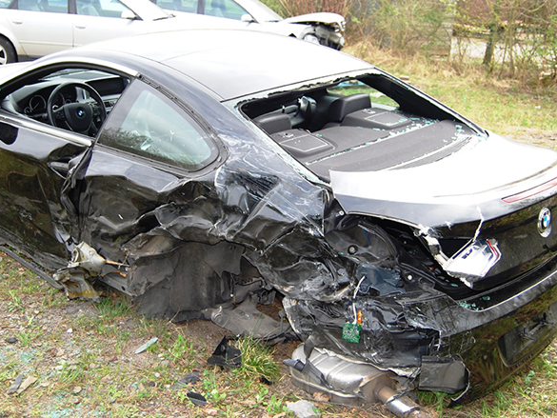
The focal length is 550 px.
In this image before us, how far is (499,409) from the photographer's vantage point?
8.62 ft

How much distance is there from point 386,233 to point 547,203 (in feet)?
2.32

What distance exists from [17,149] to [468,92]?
7894 millimetres

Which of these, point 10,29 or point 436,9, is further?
point 436,9

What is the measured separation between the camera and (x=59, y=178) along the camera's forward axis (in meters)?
3.03

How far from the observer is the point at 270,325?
300cm

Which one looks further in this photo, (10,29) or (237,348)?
(10,29)

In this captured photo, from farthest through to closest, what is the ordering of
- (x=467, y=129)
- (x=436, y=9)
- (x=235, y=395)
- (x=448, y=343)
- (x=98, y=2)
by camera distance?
(x=436, y=9), (x=98, y=2), (x=467, y=129), (x=235, y=395), (x=448, y=343)

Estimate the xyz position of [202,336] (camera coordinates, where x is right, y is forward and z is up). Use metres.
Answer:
(-0.43, 3.12, -0.72)

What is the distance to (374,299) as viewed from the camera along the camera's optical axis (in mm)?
2322

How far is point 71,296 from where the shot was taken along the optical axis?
10.6 ft

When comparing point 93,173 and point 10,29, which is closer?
point 93,173

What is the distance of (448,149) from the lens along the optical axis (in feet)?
9.51

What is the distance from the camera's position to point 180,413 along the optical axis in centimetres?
257

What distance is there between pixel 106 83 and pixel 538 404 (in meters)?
3.53

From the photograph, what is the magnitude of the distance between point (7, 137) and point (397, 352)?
259cm

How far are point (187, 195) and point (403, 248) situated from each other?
39.1 inches

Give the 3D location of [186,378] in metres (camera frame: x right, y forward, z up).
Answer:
(-0.47, 2.78, -0.85)

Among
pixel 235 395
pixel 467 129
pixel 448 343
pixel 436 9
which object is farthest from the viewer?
pixel 436 9

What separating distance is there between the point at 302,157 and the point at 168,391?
1315mm

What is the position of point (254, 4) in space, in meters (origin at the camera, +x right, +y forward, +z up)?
(-0.38, 8.90, 3.29)

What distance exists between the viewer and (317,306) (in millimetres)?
2439

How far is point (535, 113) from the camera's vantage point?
26.9ft
